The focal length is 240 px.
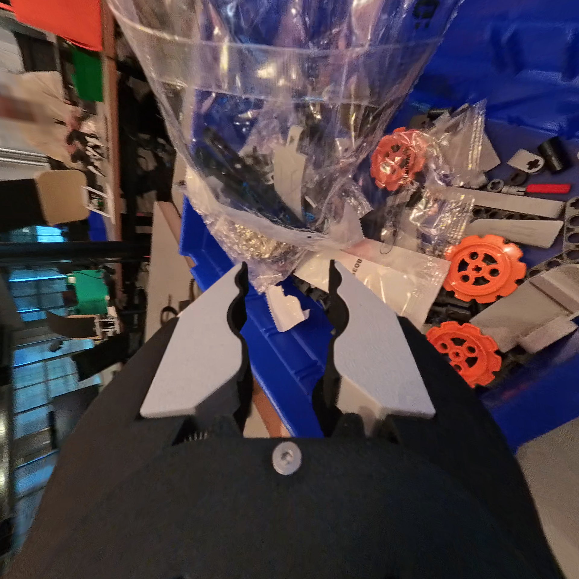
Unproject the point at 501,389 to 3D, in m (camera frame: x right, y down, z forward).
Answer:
(0.116, 0.055, 0.133)

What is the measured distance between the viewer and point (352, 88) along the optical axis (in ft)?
0.277

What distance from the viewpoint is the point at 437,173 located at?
0.156 meters

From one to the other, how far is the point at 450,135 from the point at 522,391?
14.3 centimetres

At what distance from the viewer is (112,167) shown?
4.564 feet

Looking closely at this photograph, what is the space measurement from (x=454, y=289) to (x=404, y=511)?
5.68 inches

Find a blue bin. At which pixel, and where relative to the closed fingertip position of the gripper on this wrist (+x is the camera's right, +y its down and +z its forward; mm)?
[282, 354], offset (-6, 69, 49)

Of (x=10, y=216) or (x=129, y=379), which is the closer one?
(x=129, y=379)

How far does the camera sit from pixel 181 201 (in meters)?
0.527

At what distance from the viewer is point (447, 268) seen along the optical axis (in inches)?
5.57

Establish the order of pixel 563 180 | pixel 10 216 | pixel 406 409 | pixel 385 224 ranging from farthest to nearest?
pixel 10 216 > pixel 385 224 > pixel 563 180 > pixel 406 409

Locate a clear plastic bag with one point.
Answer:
(275, 131)

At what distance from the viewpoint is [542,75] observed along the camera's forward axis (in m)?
0.092

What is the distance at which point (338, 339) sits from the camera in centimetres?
8.1

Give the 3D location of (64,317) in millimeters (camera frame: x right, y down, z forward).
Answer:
(-2115, 265, 2282)

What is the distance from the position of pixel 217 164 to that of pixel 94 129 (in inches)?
84.61

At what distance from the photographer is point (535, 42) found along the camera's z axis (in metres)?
0.080

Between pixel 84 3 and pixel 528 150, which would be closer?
pixel 528 150

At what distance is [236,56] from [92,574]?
0.411ft
